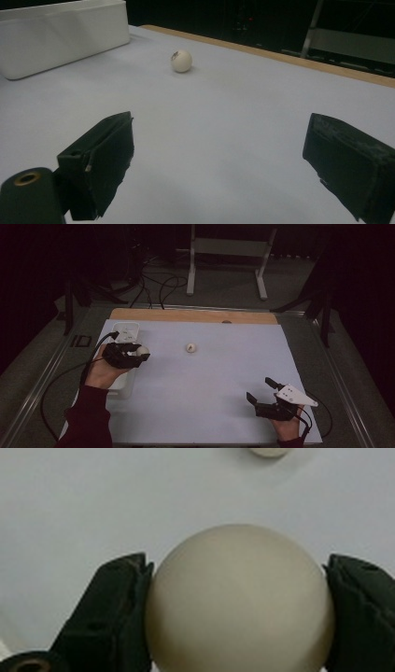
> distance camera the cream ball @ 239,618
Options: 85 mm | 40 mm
85 mm
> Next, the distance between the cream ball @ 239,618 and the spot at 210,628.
6 mm.
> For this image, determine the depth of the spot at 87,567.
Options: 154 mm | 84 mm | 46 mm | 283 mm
283 mm
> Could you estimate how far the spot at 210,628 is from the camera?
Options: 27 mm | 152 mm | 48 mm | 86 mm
86 mm
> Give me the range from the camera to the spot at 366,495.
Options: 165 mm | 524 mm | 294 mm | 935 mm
294 mm
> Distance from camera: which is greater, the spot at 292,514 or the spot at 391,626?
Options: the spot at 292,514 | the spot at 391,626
the spot at 292,514
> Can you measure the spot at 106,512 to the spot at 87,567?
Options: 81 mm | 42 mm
42 mm
